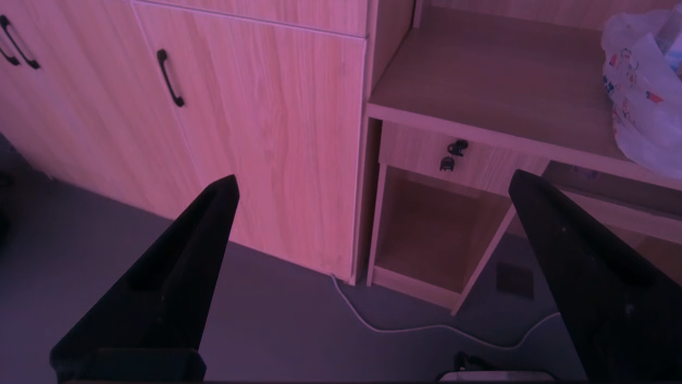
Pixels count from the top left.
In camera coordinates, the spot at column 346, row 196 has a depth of 0.753 m.
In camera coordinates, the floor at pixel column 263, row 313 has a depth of 0.982 m.
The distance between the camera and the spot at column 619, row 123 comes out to 0.525 m.
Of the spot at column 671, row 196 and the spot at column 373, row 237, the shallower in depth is the spot at column 671, row 196.
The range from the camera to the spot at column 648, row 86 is 0.476 m.
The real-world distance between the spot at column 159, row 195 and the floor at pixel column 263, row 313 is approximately 0.454 m.
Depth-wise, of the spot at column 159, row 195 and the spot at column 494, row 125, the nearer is the spot at column 494, row 125.
